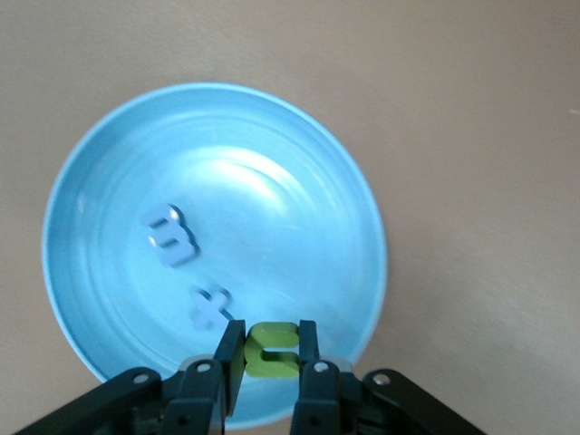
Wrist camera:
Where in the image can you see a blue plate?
<110, 163>
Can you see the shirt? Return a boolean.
False
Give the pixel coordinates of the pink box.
I can't tell, because I don't see any pink box.
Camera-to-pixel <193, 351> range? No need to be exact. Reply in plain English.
Pixel <193, 351> is at a depth of 221 millimeters.
